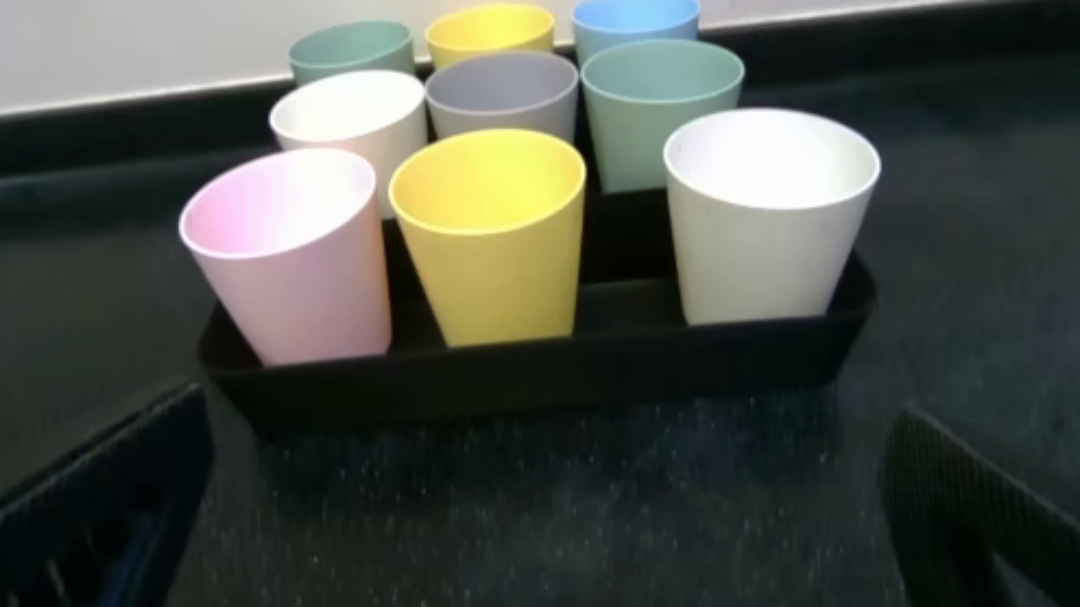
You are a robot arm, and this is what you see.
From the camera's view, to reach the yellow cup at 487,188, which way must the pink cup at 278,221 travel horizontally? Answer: right
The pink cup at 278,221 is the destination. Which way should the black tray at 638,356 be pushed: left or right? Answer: left
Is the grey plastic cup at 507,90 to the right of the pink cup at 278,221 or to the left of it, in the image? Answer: right
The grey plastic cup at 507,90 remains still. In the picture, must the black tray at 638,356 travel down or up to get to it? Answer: up
